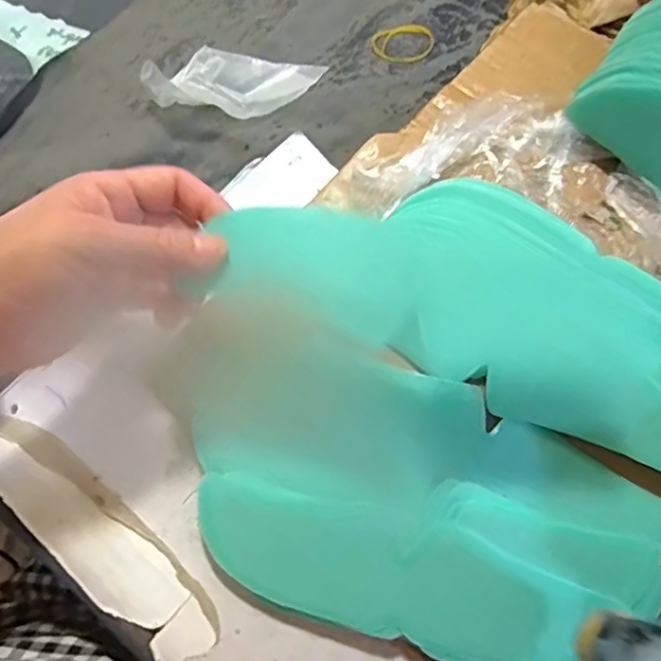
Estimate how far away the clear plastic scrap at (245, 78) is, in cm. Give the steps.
Edge pixels: (141, 66), (307, 91)
Actual size ~ 12.3 cm
Size in pixels = sqrt((307 - 141)**2 + (91 - 66)**2) = 168 px
Focal length ~ 560 px
Distance = focal length * actual size / size in pixels = 560 * 12.3 / 168 = 41.0 cm
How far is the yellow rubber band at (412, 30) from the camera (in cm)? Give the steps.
Edge pixels: (371, 48), (435, 40)
Actual size ~ 5.0 cm
Size in pixels = sqrt((435 - 371)**2 + (48 - 40)**2) = 64 px
Distance = focal length * actual size / size in pixels = 560 * 5.0 / 64 = 43.8 cm
